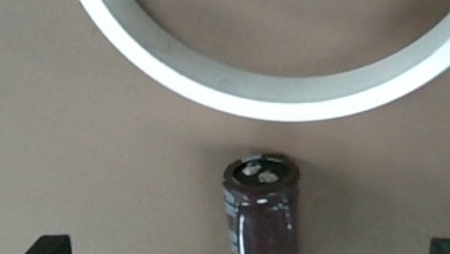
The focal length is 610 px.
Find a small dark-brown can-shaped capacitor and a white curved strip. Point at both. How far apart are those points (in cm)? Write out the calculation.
Small dark-brown can-shaped capacitor: at (260, 183), depth: about 22.8 cm
White curved strip: at (212, 83), depth: about 21.0 cm
Difference in the image plane: about 4.2 cm
Depth difference = 22.8 - 21.0 = 1.8 cm
Total distance = sqrt(difference in the image plane^2 + depth difference^2) = sqrt(4.2^2 + 1.8^2) = 4.6 cm
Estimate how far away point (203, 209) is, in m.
0.25
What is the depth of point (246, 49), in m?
0.23
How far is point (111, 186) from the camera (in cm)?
25.7
